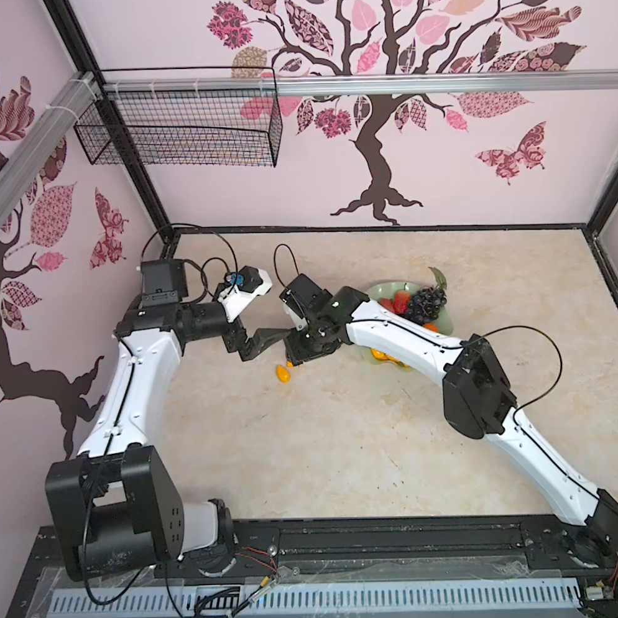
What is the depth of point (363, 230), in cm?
124.1
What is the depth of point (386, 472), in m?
0.84
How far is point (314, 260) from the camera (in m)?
1.17
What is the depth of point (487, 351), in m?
0.63
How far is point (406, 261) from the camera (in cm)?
116.8
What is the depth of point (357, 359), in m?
0.99
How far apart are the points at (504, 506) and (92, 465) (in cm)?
67.6
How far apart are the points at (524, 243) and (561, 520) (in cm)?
70.5
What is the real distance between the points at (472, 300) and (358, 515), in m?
0.54
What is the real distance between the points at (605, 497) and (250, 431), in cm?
62.5
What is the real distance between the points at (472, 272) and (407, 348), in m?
0.56
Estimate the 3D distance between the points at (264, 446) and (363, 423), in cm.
19.8
